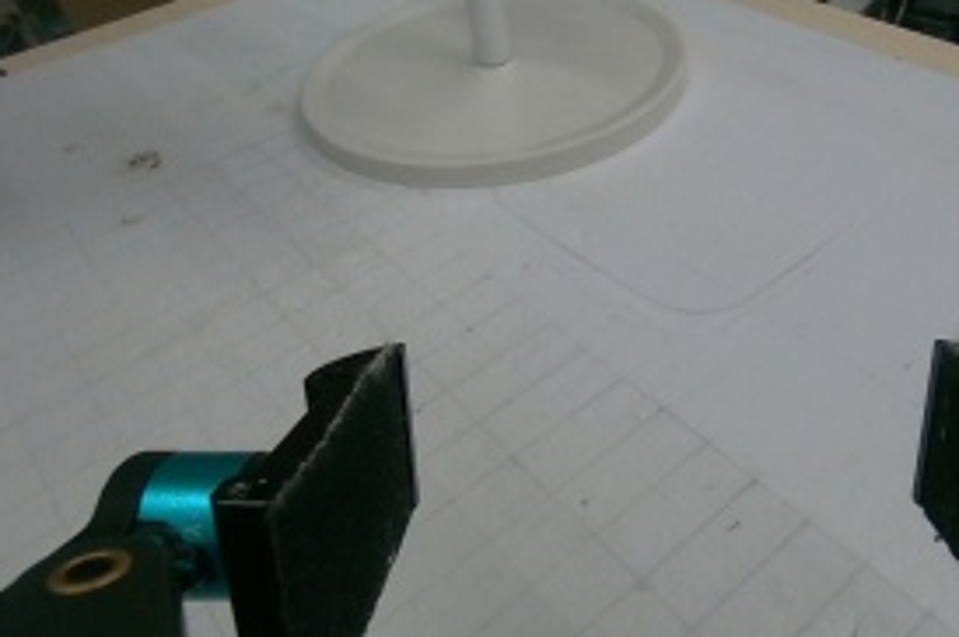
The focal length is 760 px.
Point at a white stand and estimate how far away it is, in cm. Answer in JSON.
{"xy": [446, 103], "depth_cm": 38.3}
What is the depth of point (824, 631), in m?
0.195
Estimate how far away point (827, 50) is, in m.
0.415
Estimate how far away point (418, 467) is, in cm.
24.1
